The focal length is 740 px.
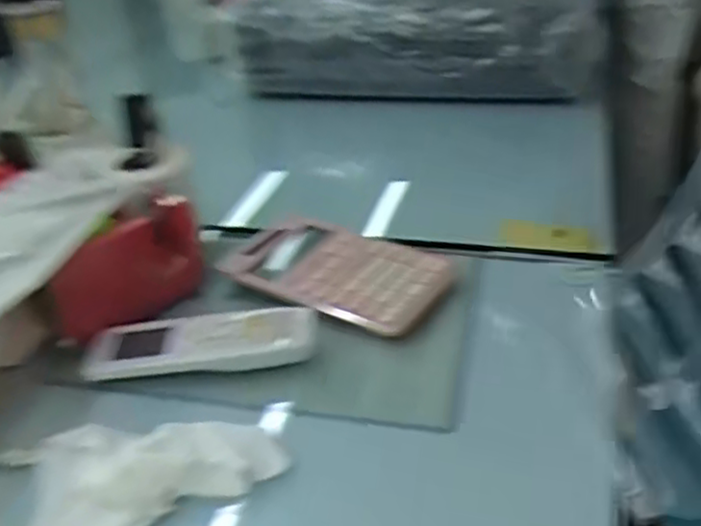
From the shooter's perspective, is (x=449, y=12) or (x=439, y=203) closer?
(x=449, y=12)

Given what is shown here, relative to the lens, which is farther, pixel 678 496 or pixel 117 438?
pixel 117 438

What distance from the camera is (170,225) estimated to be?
0.596 m

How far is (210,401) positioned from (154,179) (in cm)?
20.2

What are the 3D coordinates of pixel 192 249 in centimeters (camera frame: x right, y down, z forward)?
(-13.1, -1.1, 61.3)

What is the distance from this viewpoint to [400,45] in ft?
3.200

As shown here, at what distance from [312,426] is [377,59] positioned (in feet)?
2.059

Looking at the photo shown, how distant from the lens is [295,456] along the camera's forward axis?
0.482m

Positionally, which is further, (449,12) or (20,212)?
(449,12)

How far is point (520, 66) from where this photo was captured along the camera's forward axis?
0.934m

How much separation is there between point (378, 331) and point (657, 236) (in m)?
0.201

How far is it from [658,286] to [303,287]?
257 mm

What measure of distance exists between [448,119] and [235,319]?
0.566 meters

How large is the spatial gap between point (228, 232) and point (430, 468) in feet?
1.035

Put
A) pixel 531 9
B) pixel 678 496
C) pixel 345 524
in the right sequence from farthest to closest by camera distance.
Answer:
pixel 531 9, pixel 345 524, pixel 678 496

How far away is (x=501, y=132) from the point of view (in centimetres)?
101.0

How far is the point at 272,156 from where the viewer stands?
3.928 ft

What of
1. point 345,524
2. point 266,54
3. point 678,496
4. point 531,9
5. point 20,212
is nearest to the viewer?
point 678,496

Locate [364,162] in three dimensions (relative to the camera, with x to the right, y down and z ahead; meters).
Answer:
(0.022, -0.152, 1.120)

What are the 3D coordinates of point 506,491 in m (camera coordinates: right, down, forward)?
(0.101, 0.148, 0.480)

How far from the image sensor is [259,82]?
1.075 meters

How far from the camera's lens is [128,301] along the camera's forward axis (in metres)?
0.581

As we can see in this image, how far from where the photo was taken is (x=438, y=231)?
4.117ft
